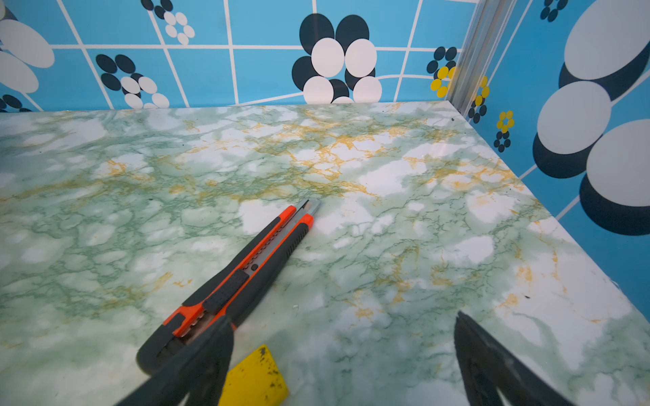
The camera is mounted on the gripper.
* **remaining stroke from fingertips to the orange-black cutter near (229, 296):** 50mm
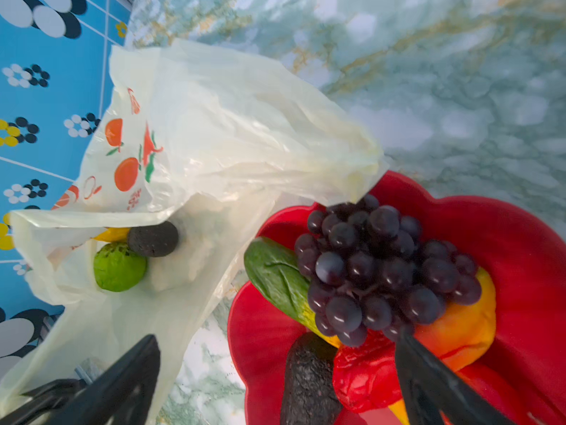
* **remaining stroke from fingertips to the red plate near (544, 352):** 23mm
